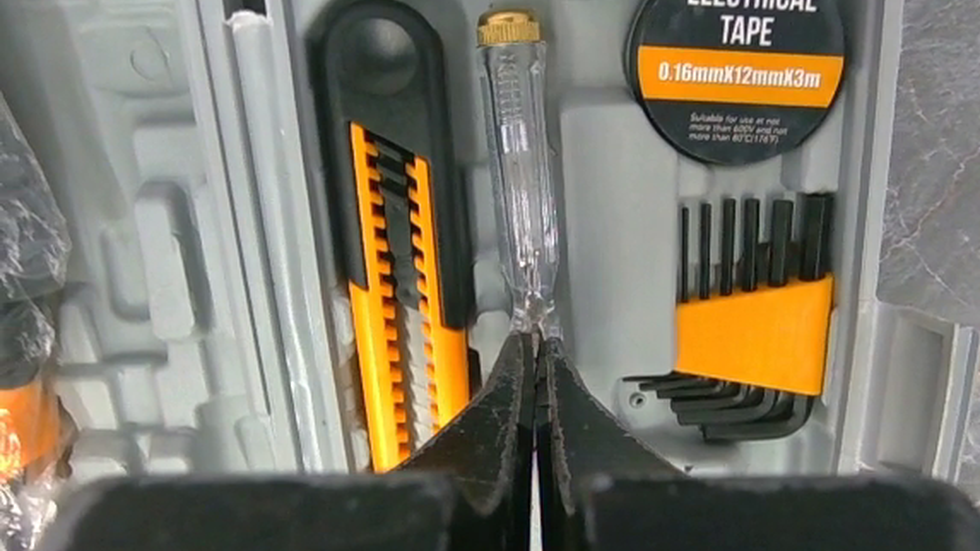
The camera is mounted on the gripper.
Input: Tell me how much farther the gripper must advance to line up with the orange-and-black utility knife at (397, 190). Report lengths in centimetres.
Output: 2.1
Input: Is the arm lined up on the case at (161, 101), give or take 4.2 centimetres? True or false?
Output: False.
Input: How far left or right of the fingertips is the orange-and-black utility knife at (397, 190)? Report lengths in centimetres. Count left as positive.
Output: +2.8
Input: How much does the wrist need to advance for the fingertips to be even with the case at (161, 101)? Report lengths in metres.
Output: 0.042
